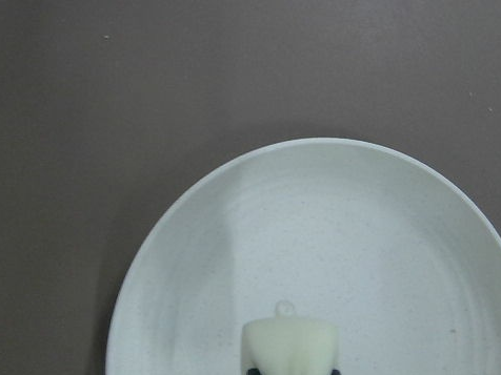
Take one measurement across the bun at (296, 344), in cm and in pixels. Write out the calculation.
True size ≈ 2.8 cm
Edge pixels: (241, 344), (337, 344)
Size in the image = 337 - 241 = 96 px
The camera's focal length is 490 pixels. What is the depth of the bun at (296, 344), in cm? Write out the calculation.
Depth = focal length * true size / size in the image = 490 * 2.8 / 96 = 14.3 cm
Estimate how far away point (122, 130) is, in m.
0.26
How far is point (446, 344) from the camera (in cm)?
24.3
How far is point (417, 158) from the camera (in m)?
0.27
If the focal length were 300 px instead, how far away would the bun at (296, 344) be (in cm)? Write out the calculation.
Depth = focal length * true size / size in the image = 300 * 2.8 / 96 = 8.8 cm
